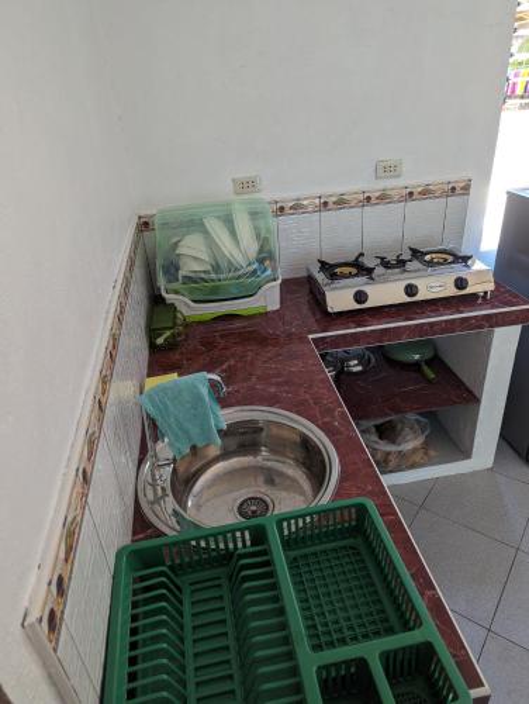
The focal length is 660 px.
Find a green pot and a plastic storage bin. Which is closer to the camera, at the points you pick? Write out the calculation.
Green pot: at (412, 355), depth ≈ 259.9 cm
Plastic storage bin: at (218, 258), depth ≈ 224.0 cm
Depths: 224.0 < 259.9
Closer to the camera: plastic storage bin
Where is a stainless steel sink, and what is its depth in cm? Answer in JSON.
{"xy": [242, 472], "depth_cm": 187.4}
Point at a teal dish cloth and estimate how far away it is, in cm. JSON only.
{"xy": [185, 413], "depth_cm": 164.5}
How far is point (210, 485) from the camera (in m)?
1.852
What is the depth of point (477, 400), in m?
2.452
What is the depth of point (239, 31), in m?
2.172
